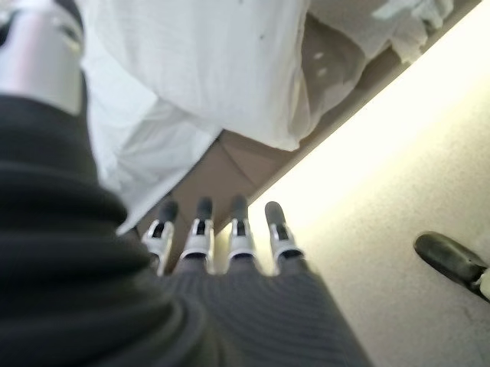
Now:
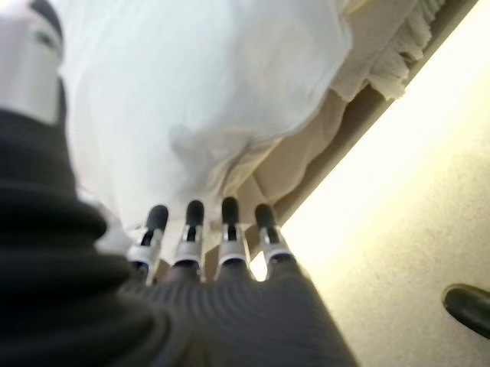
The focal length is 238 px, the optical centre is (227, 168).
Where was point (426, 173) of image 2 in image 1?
[424, 139]
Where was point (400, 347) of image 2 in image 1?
[370, 275]
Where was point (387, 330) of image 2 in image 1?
[362, 262]
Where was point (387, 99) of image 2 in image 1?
[403, 62]
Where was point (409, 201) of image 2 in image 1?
[404, 162]
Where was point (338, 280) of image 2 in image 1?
[328, 222]
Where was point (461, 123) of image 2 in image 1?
[466, 95]
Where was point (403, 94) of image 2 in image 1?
[417, 60]
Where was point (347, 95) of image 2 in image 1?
[370, 53]
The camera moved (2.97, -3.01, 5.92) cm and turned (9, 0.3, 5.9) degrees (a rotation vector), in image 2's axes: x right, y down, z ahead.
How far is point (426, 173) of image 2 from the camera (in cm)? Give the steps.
Same point in image 1: (424, 139)
Lens distortion: too large to triangulate
Depth by eye ≈ 42.7 cm
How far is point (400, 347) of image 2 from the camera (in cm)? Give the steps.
Same point in image 1: (370, 275)
Lens distortion: too large to triangulate
Depth by eye ≈ 39.1 cm
